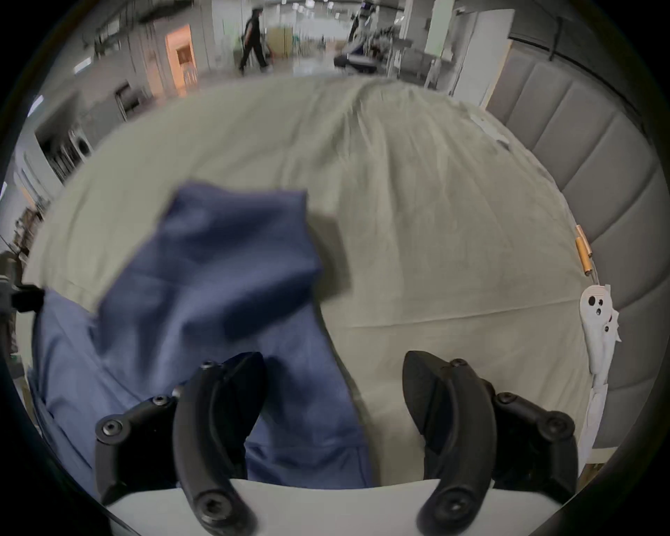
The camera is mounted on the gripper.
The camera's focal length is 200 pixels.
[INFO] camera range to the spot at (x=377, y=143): 19.1 centimeters
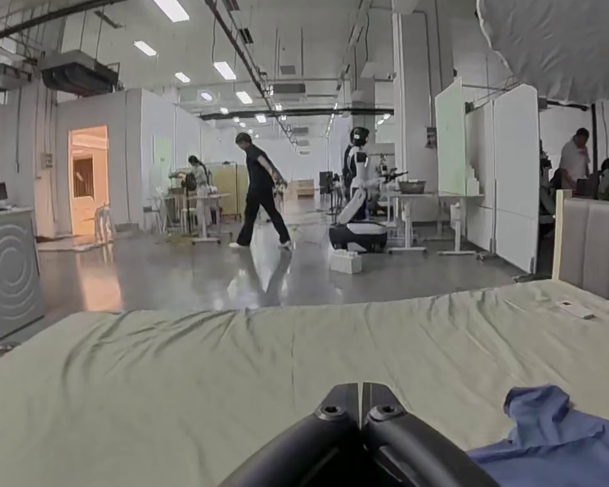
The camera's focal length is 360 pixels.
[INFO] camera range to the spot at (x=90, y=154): 673.4 centimeters
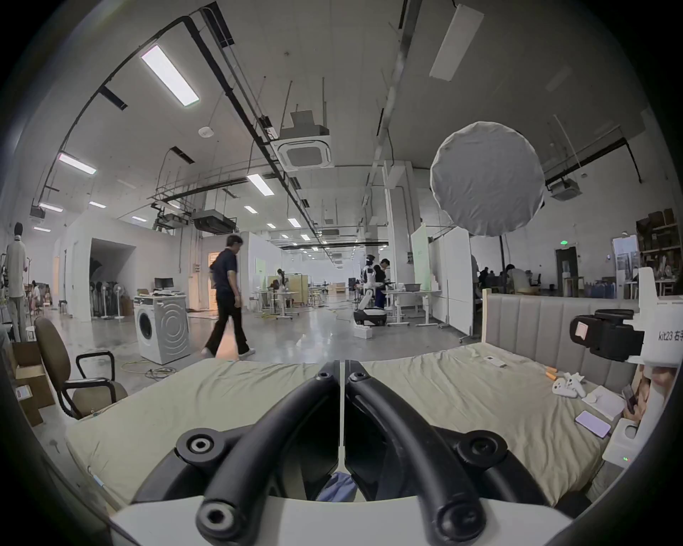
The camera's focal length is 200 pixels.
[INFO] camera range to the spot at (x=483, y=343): 113.8 centimeters
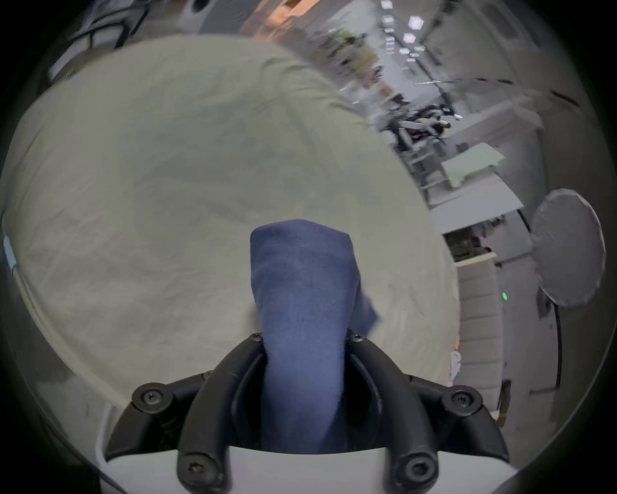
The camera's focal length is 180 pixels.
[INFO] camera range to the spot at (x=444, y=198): 300.6 centimeters
